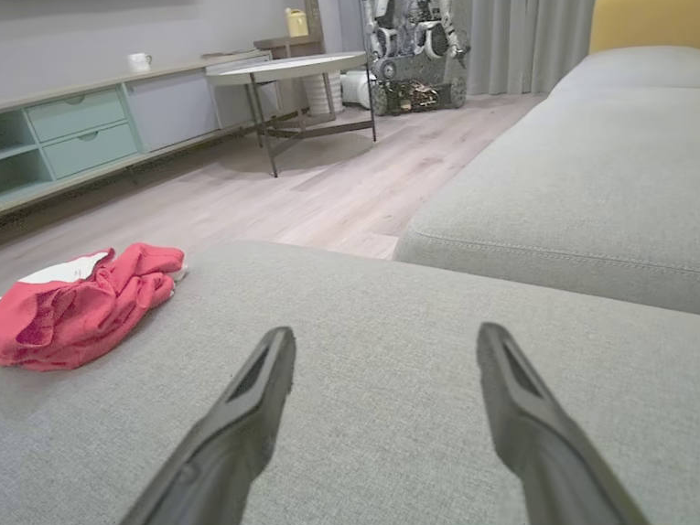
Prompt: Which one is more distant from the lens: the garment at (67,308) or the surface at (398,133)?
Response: surface at (398,133)

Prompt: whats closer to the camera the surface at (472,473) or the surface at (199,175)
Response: surface at (472,473)

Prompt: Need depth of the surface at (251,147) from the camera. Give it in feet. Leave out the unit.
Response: 9.6

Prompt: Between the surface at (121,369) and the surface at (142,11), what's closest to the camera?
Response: surface at (121,369)

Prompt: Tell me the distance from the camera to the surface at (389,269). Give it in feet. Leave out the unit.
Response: 1.6

